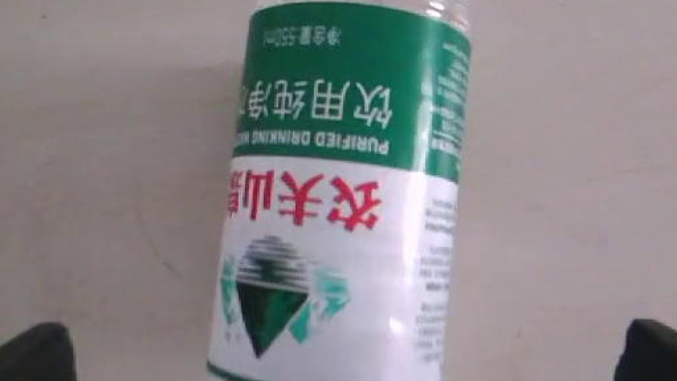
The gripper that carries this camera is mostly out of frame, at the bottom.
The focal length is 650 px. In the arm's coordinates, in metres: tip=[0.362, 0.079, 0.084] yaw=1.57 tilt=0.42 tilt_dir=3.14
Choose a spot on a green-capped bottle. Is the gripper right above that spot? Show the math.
Green-capped bottle: pixel (334, 234)
Where the gripper would land: (346, 344)
Offset right in the picture ≈ -0.003 m
Offset up in the picture ≈ 0.025 m
Picture right, in the arm's axes = (cos(yaw), sin(yaw)) = (cos(1.57), sin(1.57)) = (0.001, 1.000)
Picture up, in the arm's axes = (-sin(yaw), cos(yaw)) = (-1.000, 0.001)
Move = offset right × picture right + offset up × picture up = -0.003 × (0.001, 1.000) + 0.025 × (-1.000, 0.001) = (-0.025, -0.003) m
Goal = tip + move = (0.362, 0.079) + (-0.025, -0.003) = (0.337, 0.076) m
Length of the move = √((-0.025)² + (-0.003)²) = 0.025 m
Lined up (within 0.02 m)? 0.025 ≥ 0.02, so no
